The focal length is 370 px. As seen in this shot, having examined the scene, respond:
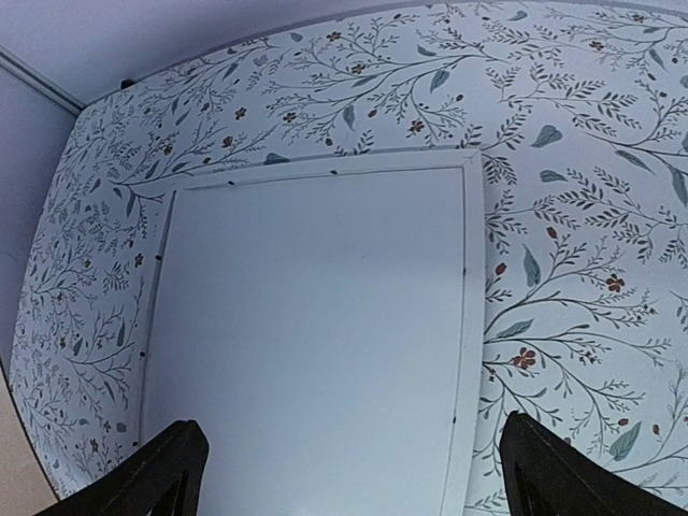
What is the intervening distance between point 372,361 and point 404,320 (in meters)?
0.039

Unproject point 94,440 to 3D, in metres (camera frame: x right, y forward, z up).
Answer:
(-0.319, 0.347, -0.233)

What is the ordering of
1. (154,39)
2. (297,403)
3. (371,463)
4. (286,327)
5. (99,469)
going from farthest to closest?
1. (154,39)
2. (99,469)
3. (286,327)
4. (297,403)
5. (371,463)

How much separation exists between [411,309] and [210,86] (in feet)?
1.299

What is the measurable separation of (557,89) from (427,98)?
126 millimetres

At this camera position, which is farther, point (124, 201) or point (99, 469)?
point (124, 201)

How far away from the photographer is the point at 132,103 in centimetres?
51.4

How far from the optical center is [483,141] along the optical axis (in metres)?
0.288

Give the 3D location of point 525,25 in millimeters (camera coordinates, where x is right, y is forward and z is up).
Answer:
(192, 307, 247)

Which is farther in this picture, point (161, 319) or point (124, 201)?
point (124, 201)

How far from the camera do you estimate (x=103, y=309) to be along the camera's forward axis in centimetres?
39.4

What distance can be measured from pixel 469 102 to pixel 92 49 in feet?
2.078

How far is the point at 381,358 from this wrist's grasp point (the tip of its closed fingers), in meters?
0.178

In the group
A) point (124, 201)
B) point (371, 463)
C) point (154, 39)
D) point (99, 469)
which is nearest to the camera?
point (371, 463)

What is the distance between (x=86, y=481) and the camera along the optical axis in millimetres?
336

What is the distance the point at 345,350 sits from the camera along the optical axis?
27.9 centimetres

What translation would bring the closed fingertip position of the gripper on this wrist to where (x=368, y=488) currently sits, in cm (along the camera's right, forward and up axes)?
(1.6, 14.8, -12.5)

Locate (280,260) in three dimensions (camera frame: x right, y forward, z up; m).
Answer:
(-0.058, 0.322, -0.004)

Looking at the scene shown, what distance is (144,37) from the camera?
0.459 m

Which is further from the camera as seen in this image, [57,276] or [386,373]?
[57,276]

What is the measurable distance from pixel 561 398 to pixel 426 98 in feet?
0.921

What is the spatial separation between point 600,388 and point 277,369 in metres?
0.254

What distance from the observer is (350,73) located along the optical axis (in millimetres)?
359

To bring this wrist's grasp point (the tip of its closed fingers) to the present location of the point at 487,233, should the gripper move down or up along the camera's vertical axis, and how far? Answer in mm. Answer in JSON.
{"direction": "up", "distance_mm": 69}

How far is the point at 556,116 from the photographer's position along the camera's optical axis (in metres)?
0.271

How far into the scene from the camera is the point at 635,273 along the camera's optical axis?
217mm

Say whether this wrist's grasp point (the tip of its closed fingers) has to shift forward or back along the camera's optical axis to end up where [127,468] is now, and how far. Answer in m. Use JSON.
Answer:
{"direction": "back", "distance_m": 0.029}
